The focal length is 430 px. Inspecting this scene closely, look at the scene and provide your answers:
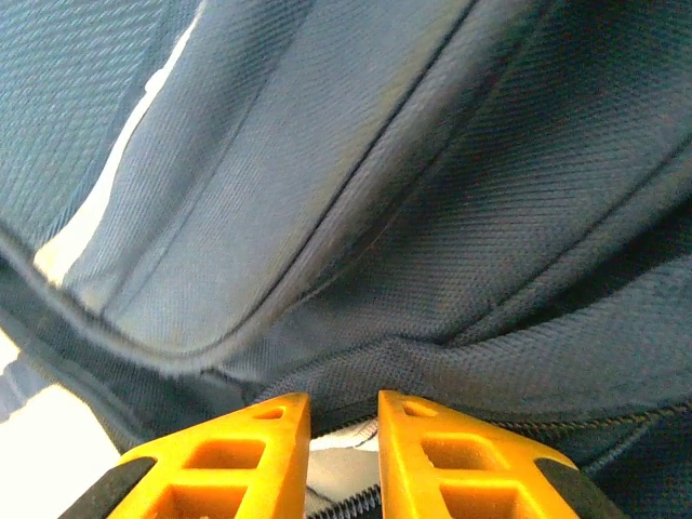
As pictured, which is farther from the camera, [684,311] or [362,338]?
[362,338]

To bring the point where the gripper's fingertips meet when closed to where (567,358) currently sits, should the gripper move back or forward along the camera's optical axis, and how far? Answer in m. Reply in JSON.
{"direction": "back", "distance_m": 0.021}

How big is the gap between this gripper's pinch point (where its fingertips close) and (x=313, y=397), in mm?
8

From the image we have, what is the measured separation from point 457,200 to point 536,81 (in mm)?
24

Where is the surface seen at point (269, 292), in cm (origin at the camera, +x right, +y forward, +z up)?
(-1.6, 9.2, -0.8)

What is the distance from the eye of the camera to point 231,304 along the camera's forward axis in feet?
0.316

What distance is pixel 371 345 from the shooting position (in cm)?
9.0

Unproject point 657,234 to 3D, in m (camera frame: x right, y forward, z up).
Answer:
(0.054, 0.073, 0.004)

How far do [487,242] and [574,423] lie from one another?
3.5 cm

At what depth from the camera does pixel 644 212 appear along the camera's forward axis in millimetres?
68

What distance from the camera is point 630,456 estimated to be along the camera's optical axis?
0.076 m

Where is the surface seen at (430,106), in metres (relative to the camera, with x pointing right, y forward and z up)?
(0.014, 0.068, 0.024)

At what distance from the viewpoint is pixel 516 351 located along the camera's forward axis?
0.074m

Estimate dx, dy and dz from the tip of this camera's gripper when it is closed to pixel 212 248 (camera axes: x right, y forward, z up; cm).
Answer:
(-3.0, 0.2, 3.6)

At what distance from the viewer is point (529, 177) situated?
0.075 metres

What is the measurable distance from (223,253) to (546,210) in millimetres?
66

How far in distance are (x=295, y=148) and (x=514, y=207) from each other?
42 millimetres

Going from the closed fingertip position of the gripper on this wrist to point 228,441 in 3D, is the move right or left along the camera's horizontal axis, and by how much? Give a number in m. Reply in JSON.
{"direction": "left", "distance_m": 0.020}

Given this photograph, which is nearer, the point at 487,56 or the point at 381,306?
the point at 487,56

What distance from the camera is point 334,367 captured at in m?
0.093

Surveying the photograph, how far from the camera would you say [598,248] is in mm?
71

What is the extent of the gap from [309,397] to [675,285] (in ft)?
0.233

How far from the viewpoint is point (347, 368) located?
3.57 inches

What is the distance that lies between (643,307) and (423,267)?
38mm

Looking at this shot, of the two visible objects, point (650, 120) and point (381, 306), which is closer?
point (650, 120)
